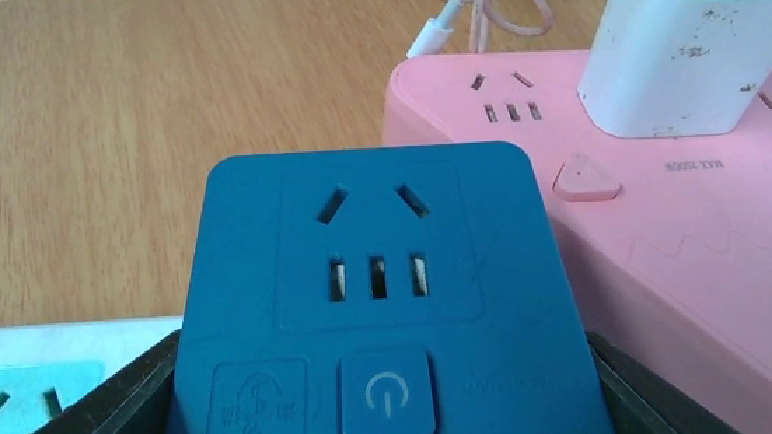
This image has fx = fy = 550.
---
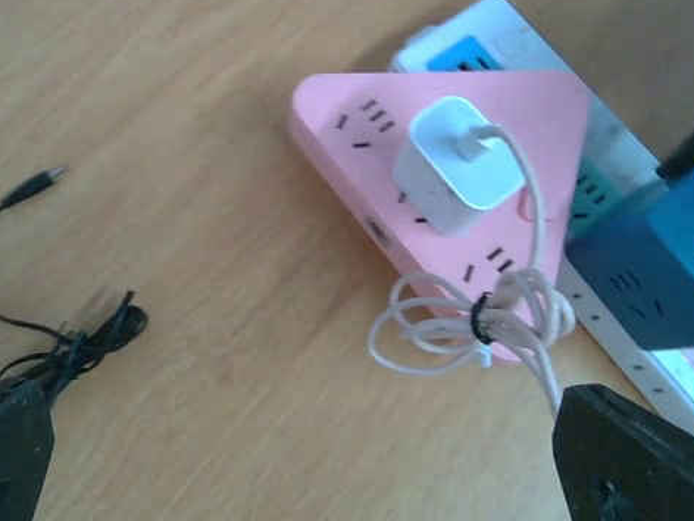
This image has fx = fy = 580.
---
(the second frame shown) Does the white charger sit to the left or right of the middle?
right
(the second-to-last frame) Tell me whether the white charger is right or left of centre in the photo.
right
